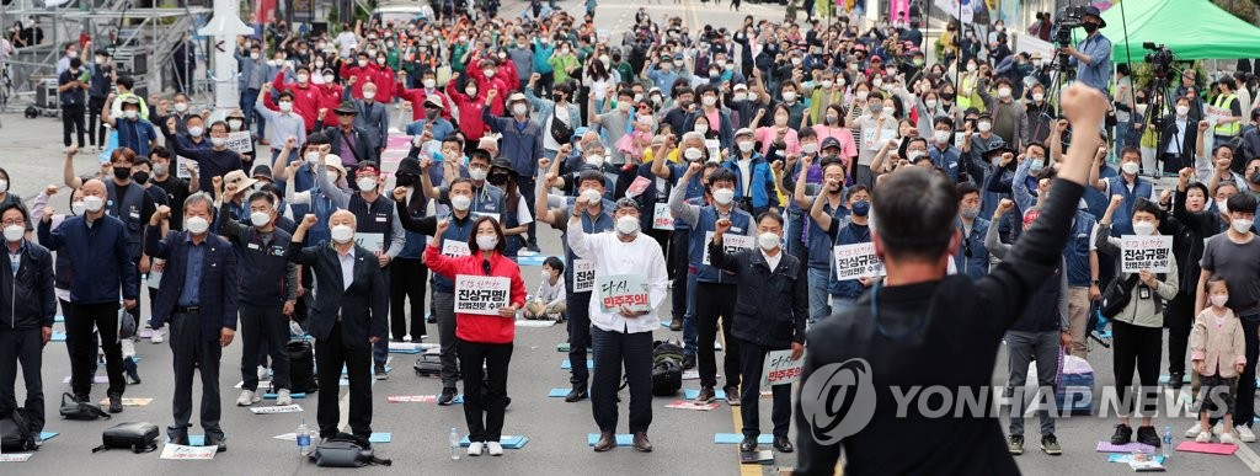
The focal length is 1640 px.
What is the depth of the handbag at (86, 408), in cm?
1289.1
